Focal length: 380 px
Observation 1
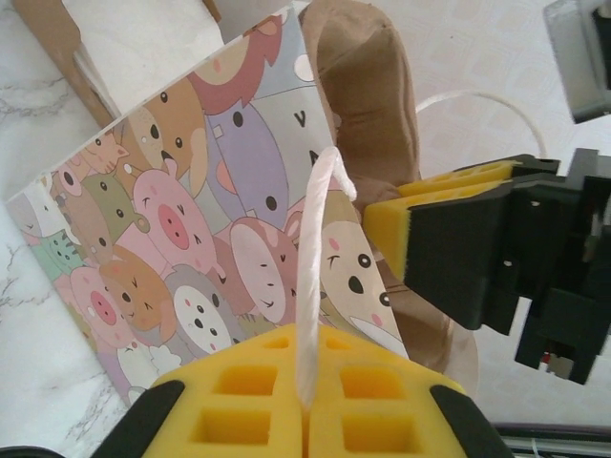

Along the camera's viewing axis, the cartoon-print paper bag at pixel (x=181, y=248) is 0.18 meters out.
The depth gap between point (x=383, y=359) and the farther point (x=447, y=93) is 0.38 meters.
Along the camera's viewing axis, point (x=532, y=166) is 0.16 meters out.
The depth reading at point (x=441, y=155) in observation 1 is 0.49 meters.
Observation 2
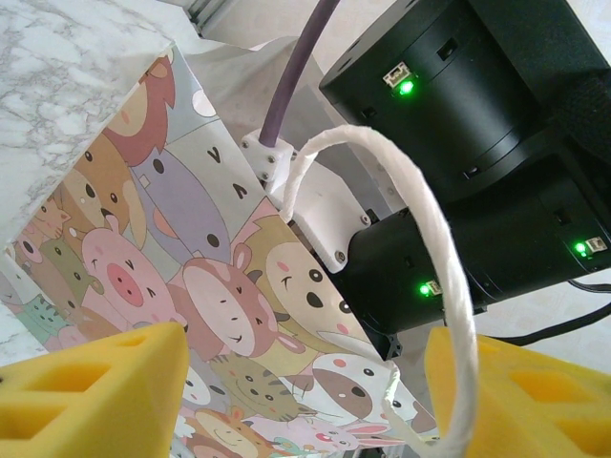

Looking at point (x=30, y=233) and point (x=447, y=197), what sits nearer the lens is point (x=447, y=197).
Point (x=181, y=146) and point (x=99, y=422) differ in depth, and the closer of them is point (x=99, y=422).
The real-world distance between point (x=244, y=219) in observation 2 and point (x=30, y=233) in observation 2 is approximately 0.16 meters.
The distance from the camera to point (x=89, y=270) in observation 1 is 0.24 meters.
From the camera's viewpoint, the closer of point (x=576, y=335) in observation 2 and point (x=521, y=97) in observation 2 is point (x=521, y=97) in observation 2.
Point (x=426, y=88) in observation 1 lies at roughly 0.47 meters from the camera.
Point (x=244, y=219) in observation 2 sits 0.14 meters from the camera.
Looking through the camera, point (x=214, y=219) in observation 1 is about 0.16 meters away.
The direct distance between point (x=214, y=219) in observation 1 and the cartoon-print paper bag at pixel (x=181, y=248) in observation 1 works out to 0.03 meters.
